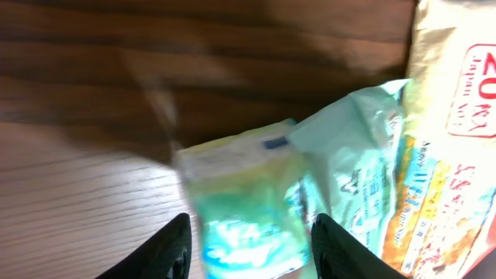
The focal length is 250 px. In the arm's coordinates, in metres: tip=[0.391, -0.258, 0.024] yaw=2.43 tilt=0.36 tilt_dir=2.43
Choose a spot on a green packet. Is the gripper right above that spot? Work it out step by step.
Green packet: at (249, 180)
Going straight down, the gripper lands at: (247, 228)
Gap right in the image ~ 0.002 m
Gap up in the image ~ 0.021 m
Image right, in the arm's axes = (cos(yaw), sin(yaw)) = (cos(2.43), sin(2.43)) = (-0.757, 0.653)
Image up, in the arm's axes = (-sin(yaw), cos(yaw)) = (-0.653, -0.757)
Move = gap right * image right + gap up * image up = 0.002 * (-0.757, 0.653) + 0.021 * (-0.653, -0.757) = (-0.015, -0.015) m
Target = tip + move = (0.391, -0.258) + (-0.015, -0.015) = (0.376, -0.273) m
Distance to move = sqrt((-0.015)**2 + (-0.015)**2) = 0.021 m
Lined up (within 0.02 m)? 0.021 >= 0.02, so no
